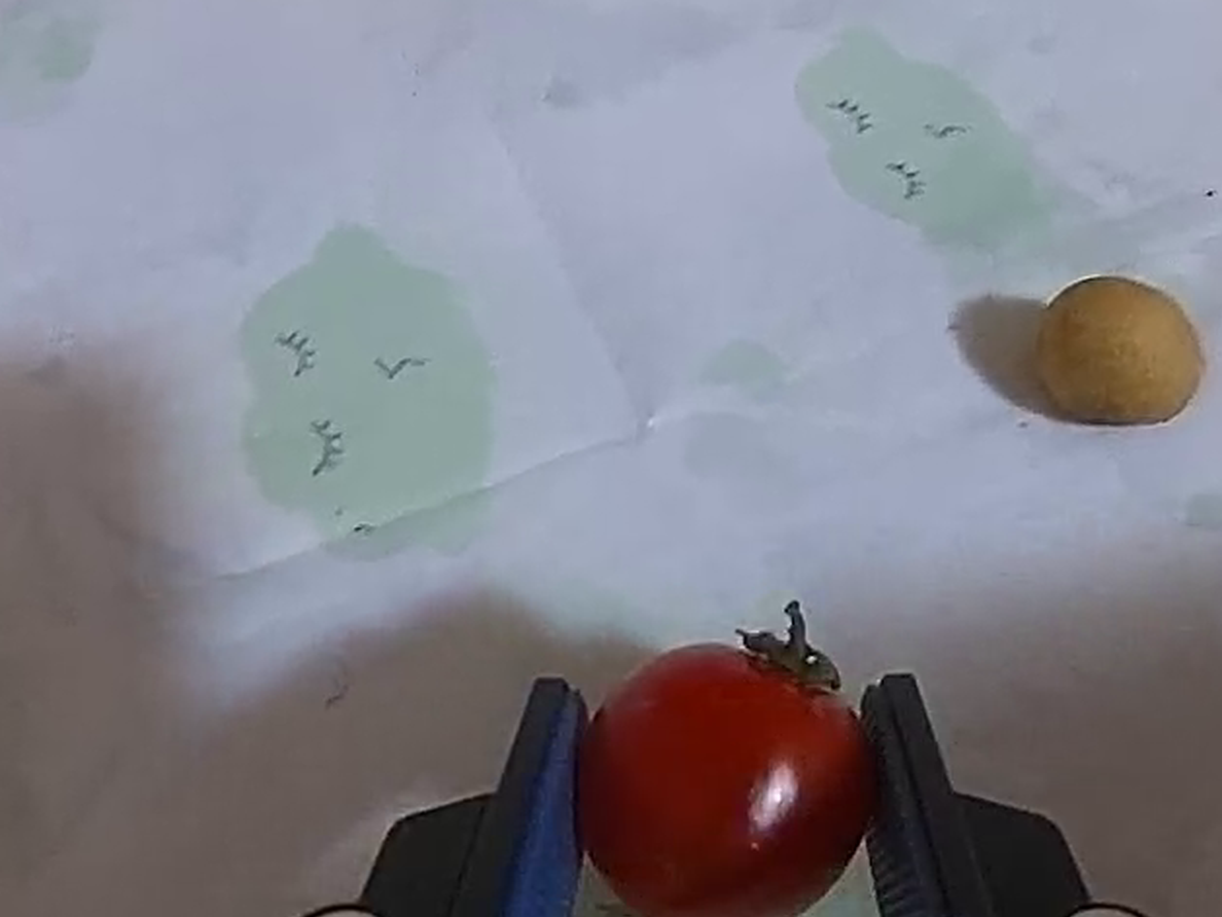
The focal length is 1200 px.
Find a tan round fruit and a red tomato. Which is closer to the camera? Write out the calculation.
Tan round fruit: pixel (1119, 347), depth ≈ 18.4 cm
Red tomato: pixel (730, 777), depth ≈ 10.4 cm
Compare the depths: 10.4 < 18.4
Closer to the camera: red tomato
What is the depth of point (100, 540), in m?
0.17
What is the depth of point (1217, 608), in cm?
17.4
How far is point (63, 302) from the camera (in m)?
0.20
